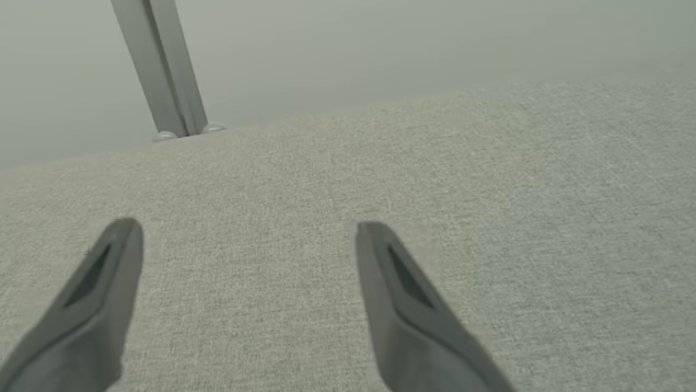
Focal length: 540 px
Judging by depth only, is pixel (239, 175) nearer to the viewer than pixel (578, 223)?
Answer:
no
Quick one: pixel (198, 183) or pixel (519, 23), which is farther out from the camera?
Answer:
pixel (519, 23)
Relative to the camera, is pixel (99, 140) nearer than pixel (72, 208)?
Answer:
no
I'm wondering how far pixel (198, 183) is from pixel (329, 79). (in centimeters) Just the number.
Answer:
40.5
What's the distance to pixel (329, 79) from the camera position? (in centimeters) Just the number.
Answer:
72.9
